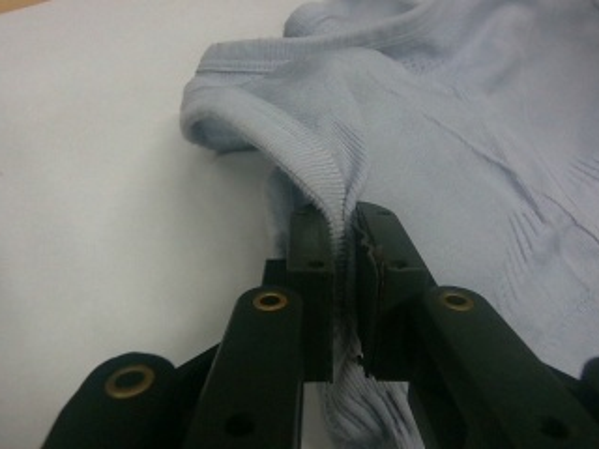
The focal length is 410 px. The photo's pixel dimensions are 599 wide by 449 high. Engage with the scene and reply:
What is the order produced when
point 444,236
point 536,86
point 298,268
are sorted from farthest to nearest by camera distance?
point 536,86 → point 444,236 → point 298,268

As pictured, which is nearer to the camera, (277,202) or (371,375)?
(371,375)

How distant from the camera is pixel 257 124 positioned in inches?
4.65

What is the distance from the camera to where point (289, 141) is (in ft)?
0.37

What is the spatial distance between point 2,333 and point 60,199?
0.235ft

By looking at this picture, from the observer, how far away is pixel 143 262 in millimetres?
190

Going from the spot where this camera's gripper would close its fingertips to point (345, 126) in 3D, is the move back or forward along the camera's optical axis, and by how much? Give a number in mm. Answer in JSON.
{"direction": "forward", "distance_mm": 27}

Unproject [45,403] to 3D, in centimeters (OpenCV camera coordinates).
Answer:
(-9.7, 6.8, 15.4)

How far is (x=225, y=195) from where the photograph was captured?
0.21 metres

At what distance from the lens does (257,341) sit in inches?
2.48

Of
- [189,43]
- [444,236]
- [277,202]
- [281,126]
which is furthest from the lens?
[189,43]

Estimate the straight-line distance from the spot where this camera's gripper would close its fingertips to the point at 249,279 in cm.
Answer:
8.3

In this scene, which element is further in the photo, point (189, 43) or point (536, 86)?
point (189, 43)

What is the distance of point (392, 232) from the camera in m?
0.09

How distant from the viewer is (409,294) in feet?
0.26

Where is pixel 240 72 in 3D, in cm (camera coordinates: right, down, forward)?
(-2.6, -6.8, 18.2)

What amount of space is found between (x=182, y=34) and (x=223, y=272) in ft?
0.66

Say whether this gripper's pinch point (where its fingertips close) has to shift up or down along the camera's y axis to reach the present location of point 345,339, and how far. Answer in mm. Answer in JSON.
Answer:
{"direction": "down", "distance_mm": 21}

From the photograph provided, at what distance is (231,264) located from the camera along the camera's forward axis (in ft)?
0.63

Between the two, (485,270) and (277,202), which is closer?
(277,202)

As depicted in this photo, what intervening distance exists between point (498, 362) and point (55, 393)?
6.47 inches

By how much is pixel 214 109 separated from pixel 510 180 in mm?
143

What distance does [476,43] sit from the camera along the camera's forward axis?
0.23 m

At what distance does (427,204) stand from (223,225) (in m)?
0.10

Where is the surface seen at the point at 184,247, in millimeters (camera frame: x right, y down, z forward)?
(-55, 11, 196)

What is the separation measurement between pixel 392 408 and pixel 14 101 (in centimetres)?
27.7

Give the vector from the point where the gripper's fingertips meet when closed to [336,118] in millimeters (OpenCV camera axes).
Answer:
(2, -44, 27)
